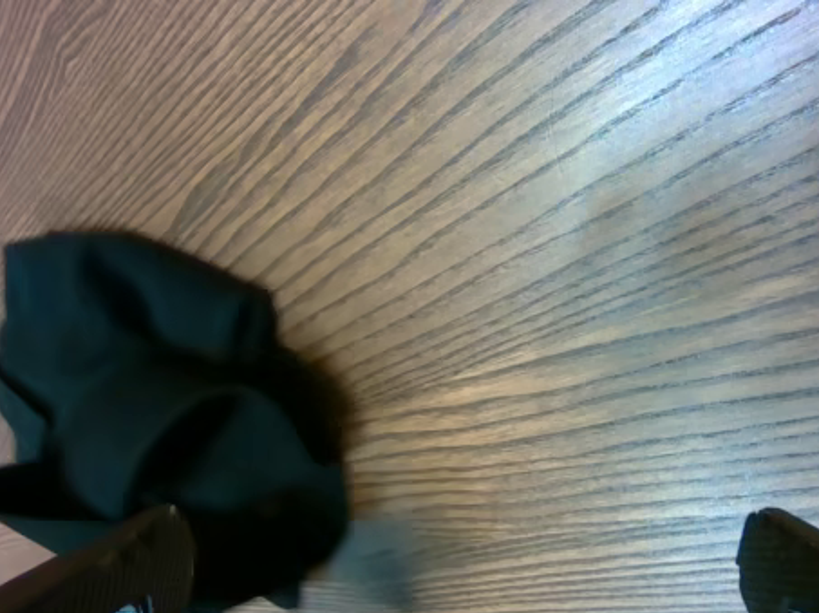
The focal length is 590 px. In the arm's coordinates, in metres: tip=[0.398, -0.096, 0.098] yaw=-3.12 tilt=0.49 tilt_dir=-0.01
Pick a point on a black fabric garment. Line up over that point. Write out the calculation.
Black fabric garment: pixel (163, 405)
Spot straight below the gripper: (630, 313)
Offset right in the picture ≈ -0.186 m
Offset up in the picture ≈ -0.067 m
Picture right, in the arm's axes = (cos(yaw), sin(yaw)) = (cos(-3.12), sin(-3.12)) = (-1.000, -0.022)
Picture up, in the arm's axes = (-sin(yaw), cos(yaw)) = (0.022, -1.000)
Move = offset right × picture right + offset up × picture up = -0.186 × (-1.000, -0.022) + (-0.067) × (0.022, -1.000) = (0.185, 0.071) m
Goal = tip + move = (0.398, -0.096) + (0.185, 0.071) = (0.583, -0.025) m
Distance to move = √(0.185² + 0.071²) = 0.198 m
Lined up already (within 0.02 m)? 0.198 ≥ 0.02, so no
